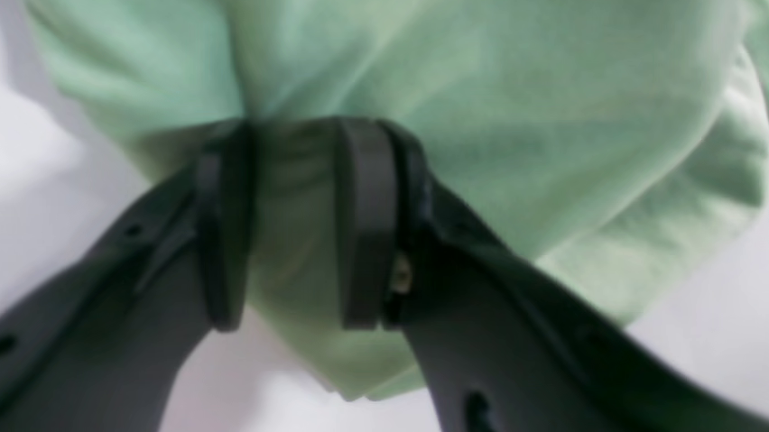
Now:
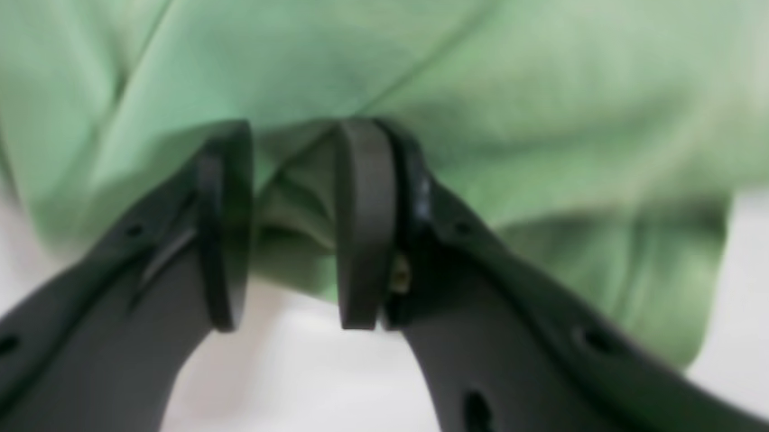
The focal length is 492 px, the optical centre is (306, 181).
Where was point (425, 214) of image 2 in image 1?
on the gripper
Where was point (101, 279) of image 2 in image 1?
on the gripper
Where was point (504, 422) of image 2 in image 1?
on the gripper
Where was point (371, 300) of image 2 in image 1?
on the gripper
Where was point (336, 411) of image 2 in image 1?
out of view
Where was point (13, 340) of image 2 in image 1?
on the gripper
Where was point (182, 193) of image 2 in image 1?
on the gripper
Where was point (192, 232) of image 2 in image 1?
on the gripper
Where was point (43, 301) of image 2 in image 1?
on the gripper
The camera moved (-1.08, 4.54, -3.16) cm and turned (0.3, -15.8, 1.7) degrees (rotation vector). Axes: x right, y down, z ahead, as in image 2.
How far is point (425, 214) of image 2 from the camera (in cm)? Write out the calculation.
In image 1: it moves with the camera, so can't triangulate
Depth: about 8.5 cm
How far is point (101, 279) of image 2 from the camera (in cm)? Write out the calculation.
In image 1: it moves with the camera, so can't triangulate
Depth: about 7.0 cm
